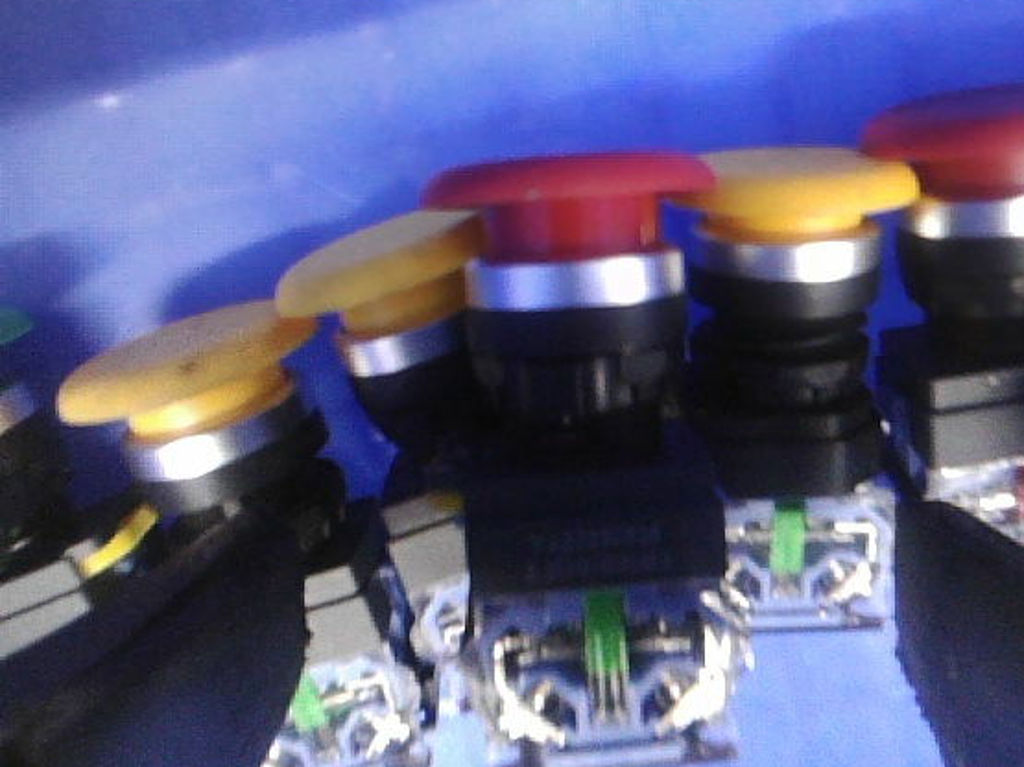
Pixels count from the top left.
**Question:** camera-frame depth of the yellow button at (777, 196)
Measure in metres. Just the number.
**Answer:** 0.126

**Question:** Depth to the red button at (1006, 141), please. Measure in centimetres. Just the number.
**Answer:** 12.3

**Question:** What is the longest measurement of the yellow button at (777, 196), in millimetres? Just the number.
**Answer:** 31

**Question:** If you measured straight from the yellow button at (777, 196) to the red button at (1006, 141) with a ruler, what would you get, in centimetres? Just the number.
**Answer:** 3.1

